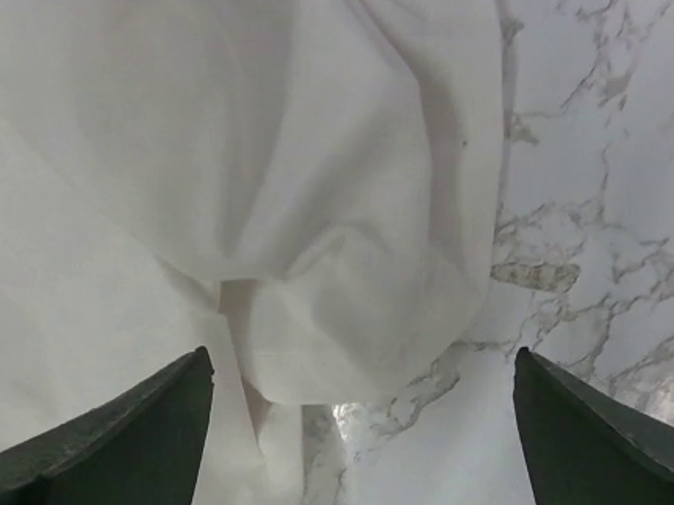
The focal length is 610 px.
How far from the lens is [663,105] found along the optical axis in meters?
0.170

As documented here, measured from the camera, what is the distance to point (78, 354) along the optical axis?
0.212 meters

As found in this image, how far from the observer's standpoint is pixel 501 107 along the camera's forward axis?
182 mm

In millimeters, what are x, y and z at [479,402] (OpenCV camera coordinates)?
(45, 47, 188)

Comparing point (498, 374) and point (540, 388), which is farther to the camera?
point (498, 374)

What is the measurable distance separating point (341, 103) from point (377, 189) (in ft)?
0.082

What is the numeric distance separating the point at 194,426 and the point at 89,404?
9.6 cm

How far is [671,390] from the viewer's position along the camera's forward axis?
0.169 metres

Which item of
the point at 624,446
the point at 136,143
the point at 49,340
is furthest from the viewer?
the point at 49,340

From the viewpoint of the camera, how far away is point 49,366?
217 mm

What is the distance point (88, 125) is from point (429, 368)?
0.120m

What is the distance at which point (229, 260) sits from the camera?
168 millimetres

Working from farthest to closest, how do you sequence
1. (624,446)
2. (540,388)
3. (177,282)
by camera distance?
(177,282), (540,388), (624,446)

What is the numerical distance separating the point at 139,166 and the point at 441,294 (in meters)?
0.095

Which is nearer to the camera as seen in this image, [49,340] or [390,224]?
[390,224]

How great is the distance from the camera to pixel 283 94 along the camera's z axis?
0.169m

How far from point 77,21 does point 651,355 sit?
0.176m

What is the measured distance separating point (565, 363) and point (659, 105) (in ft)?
0.260

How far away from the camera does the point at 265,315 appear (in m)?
0.194

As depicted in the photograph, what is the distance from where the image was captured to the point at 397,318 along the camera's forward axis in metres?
0.188

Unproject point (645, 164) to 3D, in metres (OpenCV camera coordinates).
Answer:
(0.088, -0.025, 0.171)

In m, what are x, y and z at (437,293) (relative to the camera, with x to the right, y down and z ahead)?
(0.031, 0.013, 0.190)

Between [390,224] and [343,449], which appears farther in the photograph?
[343,449]
